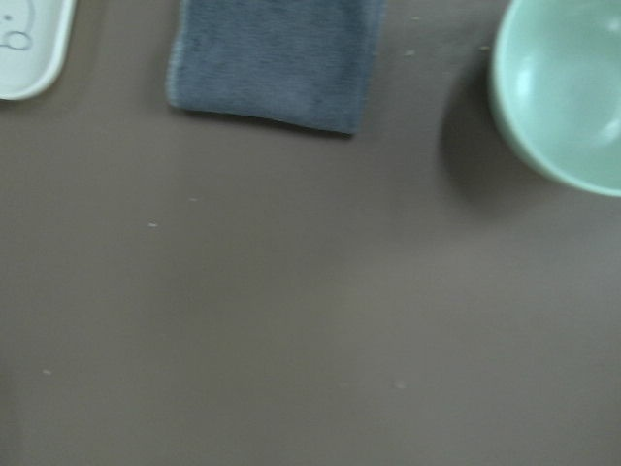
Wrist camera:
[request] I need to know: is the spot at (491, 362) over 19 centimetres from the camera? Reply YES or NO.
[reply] YES
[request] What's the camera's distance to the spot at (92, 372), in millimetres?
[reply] The camera is 303 millimetres from the spot at (92, 372).
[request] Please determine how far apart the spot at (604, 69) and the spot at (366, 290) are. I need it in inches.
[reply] My estimate is 7.8 inches.
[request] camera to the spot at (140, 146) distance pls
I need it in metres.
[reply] It's 0.298 metres away.
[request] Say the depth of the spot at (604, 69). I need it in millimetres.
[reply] Approximately 272 millimetres.
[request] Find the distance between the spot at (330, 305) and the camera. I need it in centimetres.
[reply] The spot at (330, 305) sits about 29.5 centimetres away.
